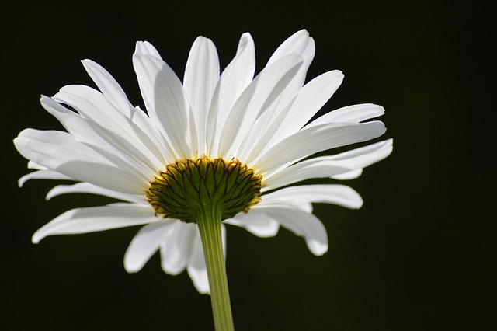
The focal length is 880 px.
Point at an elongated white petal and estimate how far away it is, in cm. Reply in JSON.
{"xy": [76, 160], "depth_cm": 13.3}
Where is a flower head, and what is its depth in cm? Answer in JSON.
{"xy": [203, 151], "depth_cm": 14.5}
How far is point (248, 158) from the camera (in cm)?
14.6
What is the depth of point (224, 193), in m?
0.144
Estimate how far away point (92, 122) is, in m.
0.133
